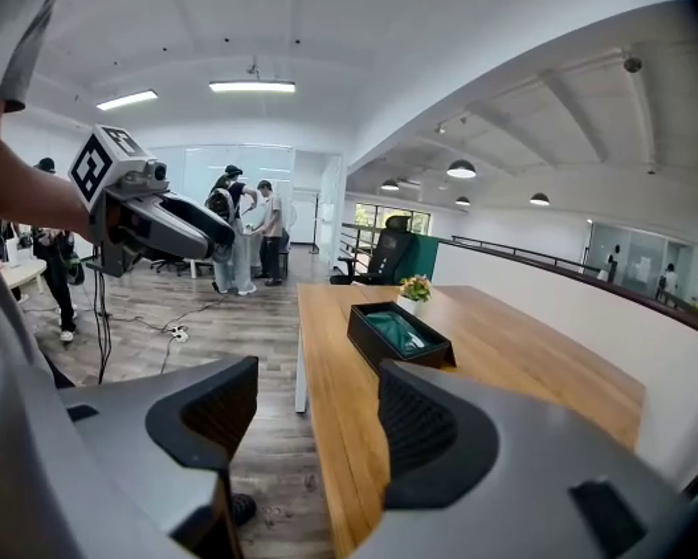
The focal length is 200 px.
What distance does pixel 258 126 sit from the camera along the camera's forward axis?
2978mm

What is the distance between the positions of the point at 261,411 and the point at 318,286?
845mm

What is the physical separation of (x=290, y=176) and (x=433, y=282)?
344.8cm

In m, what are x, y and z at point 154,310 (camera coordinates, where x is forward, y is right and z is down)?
(1.585, -2.101, 0.391)

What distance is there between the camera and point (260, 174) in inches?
132.46

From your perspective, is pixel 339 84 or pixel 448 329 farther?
pixel 339 84

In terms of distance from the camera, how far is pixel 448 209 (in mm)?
6470

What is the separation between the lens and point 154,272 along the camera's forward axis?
2497 mm

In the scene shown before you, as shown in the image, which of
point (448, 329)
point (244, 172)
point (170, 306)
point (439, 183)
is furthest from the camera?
point (439, 183)

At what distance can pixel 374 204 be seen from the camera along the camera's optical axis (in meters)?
5.396

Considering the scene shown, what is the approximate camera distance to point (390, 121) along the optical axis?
2.067 meters

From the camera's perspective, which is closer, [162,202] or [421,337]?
[162,202]

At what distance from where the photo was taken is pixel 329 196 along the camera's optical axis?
4.333 meters

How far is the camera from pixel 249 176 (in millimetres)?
3312

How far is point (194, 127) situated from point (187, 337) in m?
4.047

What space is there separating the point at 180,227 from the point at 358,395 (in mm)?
375

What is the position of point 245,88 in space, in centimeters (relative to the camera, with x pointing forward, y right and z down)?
(180.7, -135.4, -263.8)

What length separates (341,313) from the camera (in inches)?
25.48

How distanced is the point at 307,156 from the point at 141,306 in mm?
4099

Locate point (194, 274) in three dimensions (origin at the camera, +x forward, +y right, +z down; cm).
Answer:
(261.4, -244.6, -3.6)

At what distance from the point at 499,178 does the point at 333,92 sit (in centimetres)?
562.4

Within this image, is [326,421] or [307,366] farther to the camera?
[307,366]

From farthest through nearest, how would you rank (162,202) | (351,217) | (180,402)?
(351,217)
(162,202)
(180,402)
